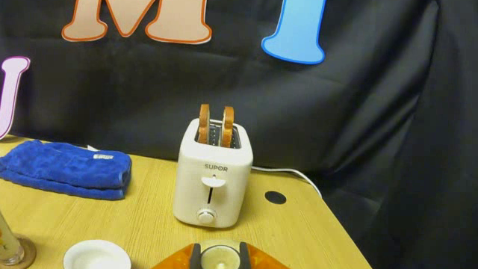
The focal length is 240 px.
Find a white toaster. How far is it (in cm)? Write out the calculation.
Location: (212, 165)
Opposite edges: (178, 168), (247, 179)
Size in pixels = √((247 - 178)² + (179 - 168)²) = 70 px
Actual size ≈ 11.6 cm
Distance from the camera = focal length × actual size / size in pixels = 240 × 11.6 / 70 = 39.8 cm
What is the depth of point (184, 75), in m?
0.569
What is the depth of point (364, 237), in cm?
66.7
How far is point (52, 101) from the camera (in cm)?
54.5
